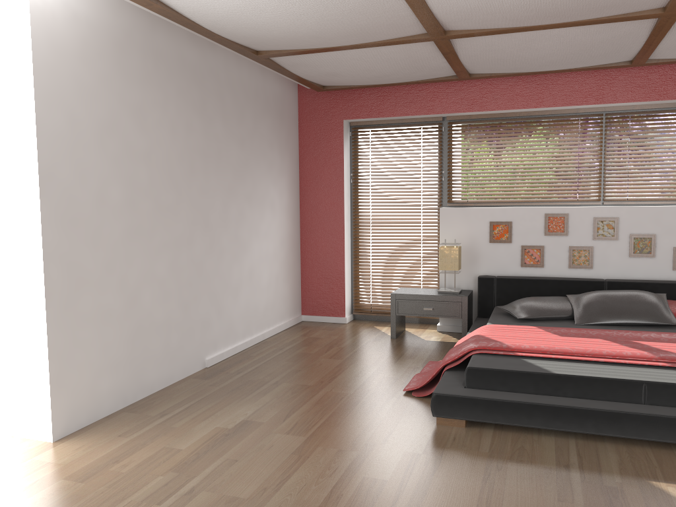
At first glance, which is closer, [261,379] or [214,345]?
[261,379]

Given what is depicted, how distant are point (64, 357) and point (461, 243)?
364 cm

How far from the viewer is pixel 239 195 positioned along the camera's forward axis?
4971 millimetres

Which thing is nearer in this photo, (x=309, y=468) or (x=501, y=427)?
(x=309, y=468)

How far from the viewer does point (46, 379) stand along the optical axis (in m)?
3.09

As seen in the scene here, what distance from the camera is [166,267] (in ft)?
13.2

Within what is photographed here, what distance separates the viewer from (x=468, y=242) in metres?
5.55

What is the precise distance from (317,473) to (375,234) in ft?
12.2

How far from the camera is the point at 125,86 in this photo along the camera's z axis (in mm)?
3604

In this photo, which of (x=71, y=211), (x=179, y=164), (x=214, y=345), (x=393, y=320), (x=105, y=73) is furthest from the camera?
(x=393, y=320)

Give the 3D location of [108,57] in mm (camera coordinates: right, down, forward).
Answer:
(-1355, -1157, 3459)

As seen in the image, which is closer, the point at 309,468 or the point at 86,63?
the point at 309,468

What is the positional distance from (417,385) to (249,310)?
1904mm

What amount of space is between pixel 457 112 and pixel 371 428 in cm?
342

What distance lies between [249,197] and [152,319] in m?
1.63

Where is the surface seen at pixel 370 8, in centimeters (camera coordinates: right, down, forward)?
(18, -138, 330)

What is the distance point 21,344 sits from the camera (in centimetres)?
313

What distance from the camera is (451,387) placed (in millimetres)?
3376

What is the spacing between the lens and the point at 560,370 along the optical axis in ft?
10.7

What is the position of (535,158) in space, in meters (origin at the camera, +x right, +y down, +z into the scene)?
(1.88, -0.90, 5.57)

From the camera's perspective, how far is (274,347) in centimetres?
513

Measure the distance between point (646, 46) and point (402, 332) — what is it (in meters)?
3.12

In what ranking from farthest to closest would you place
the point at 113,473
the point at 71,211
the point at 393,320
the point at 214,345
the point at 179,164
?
the point at 393,320
the point at 214,345
the point at 179,164
the point at 71,211
the point at 113,473
